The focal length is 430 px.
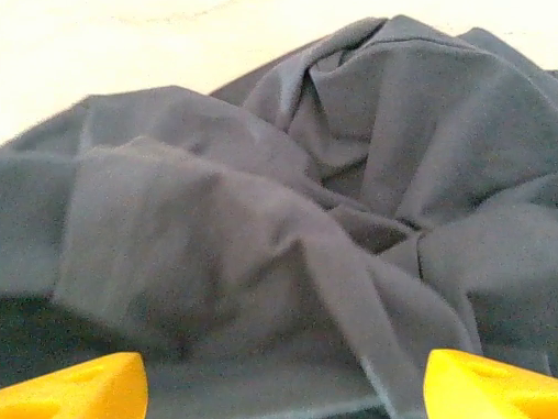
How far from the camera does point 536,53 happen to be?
0.235 metres

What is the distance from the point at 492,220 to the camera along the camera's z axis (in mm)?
167

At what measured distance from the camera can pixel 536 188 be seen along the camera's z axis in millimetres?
185

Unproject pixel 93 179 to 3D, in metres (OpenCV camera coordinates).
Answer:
(-0.053, -0.009, 0.123)

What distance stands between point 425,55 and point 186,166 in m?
0.115

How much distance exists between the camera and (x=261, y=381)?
5.17 inches

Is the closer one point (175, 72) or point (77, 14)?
point (175, 72)

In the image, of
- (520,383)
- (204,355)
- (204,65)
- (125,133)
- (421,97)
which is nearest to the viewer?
(520,383)

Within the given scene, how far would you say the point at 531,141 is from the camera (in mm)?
186

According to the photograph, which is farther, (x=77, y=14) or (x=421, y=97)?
(x=77, y=14)

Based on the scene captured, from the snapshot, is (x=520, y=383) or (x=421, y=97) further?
(x=421, y=97)

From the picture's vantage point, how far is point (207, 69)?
301mm

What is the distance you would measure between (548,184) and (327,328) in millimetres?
122

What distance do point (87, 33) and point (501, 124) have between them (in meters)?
0.315

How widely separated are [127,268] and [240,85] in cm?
18.6

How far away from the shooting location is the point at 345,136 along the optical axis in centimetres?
22.1

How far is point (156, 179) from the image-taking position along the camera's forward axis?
0.410 feet

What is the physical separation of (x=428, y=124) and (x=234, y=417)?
0.141 m

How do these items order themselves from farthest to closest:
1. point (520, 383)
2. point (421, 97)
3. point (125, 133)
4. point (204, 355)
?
1. point (125, 133)
2. point (421, 97)
3. point (204, 355)
4. point (520, 383)

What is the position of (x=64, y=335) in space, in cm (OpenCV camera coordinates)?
(-6.4, 3.7, 12.7)

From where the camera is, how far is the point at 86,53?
1.116 ft

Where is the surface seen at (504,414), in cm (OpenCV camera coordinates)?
(3.4, 3.1, 6.4)

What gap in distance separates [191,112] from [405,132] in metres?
0.126
